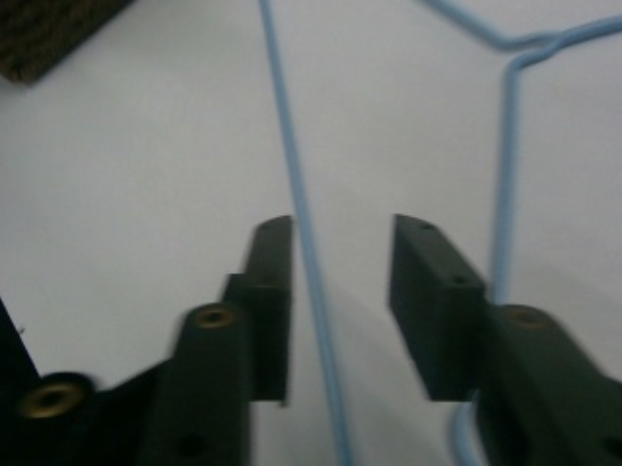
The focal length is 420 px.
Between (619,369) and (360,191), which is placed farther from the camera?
(360,191)

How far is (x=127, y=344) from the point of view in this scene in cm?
17.0

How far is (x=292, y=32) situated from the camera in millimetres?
221

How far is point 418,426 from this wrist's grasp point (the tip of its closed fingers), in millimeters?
64

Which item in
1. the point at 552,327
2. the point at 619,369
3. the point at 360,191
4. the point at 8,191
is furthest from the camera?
the point at 8,191

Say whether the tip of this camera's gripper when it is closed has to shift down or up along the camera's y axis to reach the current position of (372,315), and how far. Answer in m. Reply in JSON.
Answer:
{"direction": "down", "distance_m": 0.023}

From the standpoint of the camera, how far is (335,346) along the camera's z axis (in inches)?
5.90

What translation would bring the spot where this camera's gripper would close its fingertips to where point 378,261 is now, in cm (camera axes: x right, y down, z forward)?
(1.8, 0.4, 4.6)

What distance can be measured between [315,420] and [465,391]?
8.2 centimetres

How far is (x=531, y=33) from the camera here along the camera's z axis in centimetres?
18.3

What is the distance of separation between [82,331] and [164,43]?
16.6 cm

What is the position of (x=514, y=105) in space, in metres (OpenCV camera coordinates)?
(0.082, -0.052, 0.171)

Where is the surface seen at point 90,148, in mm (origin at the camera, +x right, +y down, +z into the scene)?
(-118, -45, 223)

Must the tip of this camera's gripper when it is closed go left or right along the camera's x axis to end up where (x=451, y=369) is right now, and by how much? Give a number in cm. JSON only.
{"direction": "right", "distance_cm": 1.7}

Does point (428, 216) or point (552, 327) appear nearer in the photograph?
point (552, 327)

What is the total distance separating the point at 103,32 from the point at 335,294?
0.229 m

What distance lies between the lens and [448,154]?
0.170 m

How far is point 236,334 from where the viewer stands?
0.068m

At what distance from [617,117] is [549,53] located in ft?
0.127

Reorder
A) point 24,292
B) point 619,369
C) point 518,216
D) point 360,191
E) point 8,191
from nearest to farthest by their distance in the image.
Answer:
point 619,369 → point 518,216 → point 360,191 → point 24,292 → point 8,191

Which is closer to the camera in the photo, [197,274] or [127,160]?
[197,274]

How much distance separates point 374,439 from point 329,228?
77mm

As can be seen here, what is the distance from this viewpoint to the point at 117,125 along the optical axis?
22.4cm

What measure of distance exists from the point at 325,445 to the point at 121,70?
22.6cm

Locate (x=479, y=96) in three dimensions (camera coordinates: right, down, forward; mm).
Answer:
(70, -57, 177)

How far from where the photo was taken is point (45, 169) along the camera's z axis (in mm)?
224

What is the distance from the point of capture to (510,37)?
185 mm
